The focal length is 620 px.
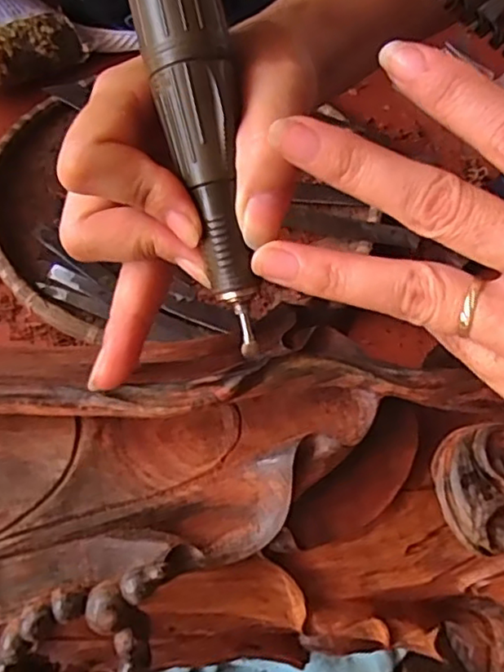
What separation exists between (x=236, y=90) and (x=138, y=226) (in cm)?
5.2

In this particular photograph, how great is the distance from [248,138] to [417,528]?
156 mm

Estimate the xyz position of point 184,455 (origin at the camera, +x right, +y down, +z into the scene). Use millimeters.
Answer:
(-23, 39, 219)

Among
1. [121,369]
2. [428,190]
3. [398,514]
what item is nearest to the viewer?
[428,190]

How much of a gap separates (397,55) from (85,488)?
0.163 metres

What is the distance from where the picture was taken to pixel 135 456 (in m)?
0.216

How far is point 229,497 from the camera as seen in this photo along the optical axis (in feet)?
0.702

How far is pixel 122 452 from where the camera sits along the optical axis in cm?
21.5

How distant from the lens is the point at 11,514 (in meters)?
0.202

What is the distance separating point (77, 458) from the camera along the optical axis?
210mm

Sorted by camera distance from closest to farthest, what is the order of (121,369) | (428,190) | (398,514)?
(428,190) < (121,369) < (398,514)

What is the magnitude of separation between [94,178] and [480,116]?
10.8 cm

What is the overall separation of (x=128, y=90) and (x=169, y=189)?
3.7 centimetres

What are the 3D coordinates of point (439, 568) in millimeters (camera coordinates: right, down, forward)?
(69, 84, 246)

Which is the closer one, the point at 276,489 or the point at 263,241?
the point at 263,241

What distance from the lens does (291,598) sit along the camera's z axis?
23.2 cm

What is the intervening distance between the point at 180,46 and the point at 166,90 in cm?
1.3

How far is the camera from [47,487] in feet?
0.675

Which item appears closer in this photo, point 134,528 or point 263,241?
point 263,241

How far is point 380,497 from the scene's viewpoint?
23.8 cm

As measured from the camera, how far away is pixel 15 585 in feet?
0.658

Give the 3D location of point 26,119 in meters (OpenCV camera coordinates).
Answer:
(-0.211, -0.203, 0.557)
